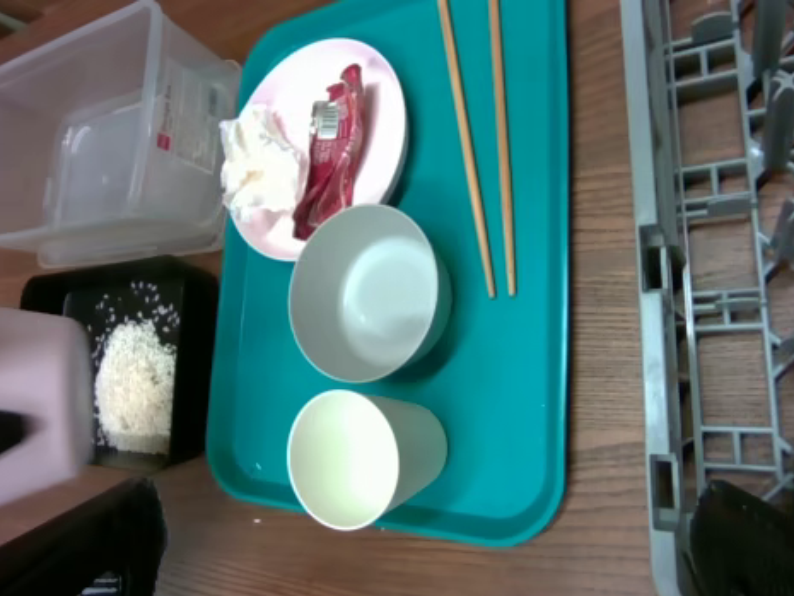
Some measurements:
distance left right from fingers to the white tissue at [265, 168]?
left 13.5 centimeters
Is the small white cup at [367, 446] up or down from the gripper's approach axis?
down
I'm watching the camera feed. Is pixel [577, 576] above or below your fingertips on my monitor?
below
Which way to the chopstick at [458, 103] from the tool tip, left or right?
right
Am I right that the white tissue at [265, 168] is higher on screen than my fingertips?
yes
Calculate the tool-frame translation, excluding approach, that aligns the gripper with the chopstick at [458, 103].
right 2.1 centimeters, then up 3.8 centimeters
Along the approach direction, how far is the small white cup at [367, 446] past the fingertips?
about 17.4 centimeters
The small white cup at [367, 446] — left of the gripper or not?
yes
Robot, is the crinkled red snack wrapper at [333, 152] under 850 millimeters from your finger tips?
yes
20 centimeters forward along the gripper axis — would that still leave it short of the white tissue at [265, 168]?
yes
